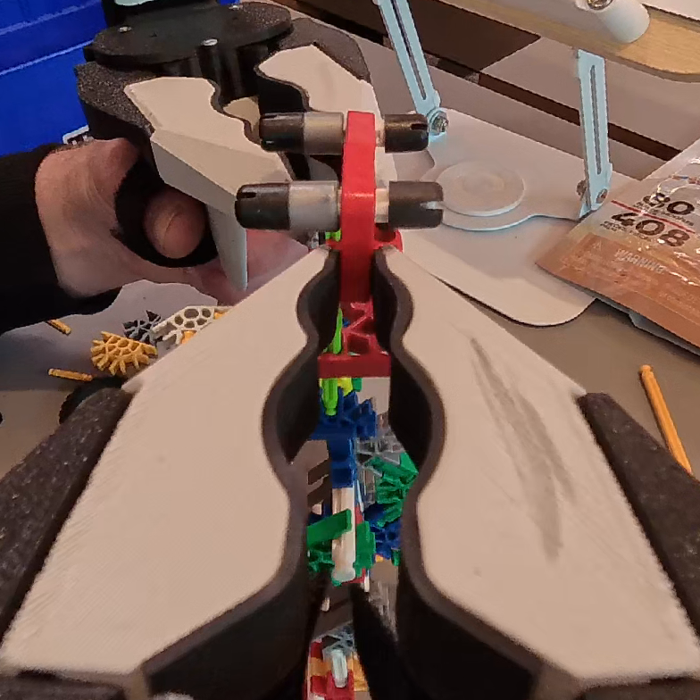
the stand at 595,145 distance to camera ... 41 centimeters
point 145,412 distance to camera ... 9 centimeters
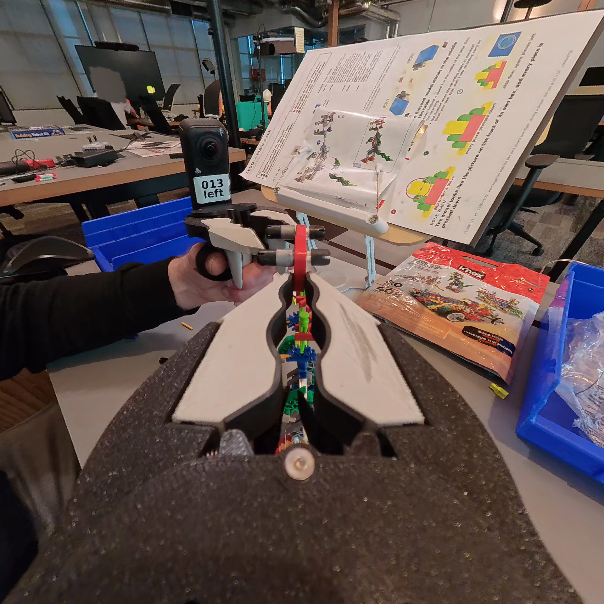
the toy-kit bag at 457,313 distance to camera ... 44 centimeters
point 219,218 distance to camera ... 24 centimeters
